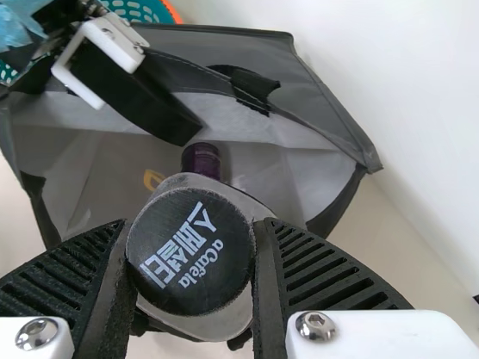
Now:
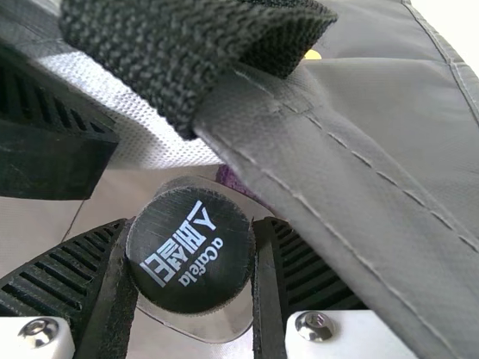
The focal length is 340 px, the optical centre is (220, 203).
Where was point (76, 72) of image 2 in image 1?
[187, 99]
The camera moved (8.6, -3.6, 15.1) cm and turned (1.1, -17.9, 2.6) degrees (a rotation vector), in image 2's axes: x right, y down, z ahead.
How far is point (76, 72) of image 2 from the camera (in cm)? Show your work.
Match in image 1: (187, 99)
Lens distortion: small
Corrected for the turn = (187, 99) rotated by (-1.1, 17.9, -2.6) degrees = (290, 104)
Shift in x = 290 - 76 = 214 px
Pixels from centre = 290 - 220 = 70 px
Depth = (focal length * move right - pixels from centre * move ahead) / shift = (340 * 8.6 - 70 * 15.1) / 214 = (2924 - 1057) / 214 = 1867 / 214 = 8.7 cm
